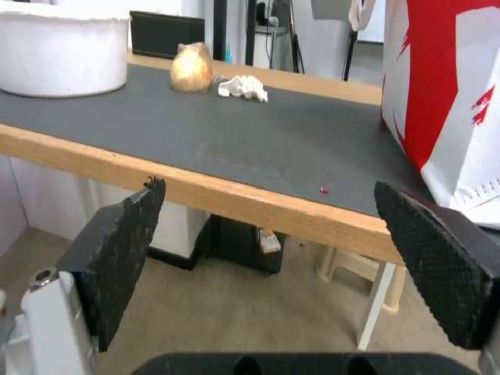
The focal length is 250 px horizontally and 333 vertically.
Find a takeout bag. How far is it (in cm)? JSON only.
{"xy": [440, 111], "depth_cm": 23.6}
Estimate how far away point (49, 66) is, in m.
0.37
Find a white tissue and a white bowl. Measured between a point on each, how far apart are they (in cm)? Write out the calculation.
White tissue: pixel (247, 86), depth ≈ 48.9 cm
White bowl: pixel (61, 51), depth ≈ 36.7 cm
Difference in the image plane ≈ 27.0 cm
Depth difference = 48.9 − 36.7 = 12.2 cm
Distance = √(difference in the image plane² + depth difference²) = √(27.0² + 12.2²) = 29.6 cm
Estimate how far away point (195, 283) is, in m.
1.21
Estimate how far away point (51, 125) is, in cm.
32.9
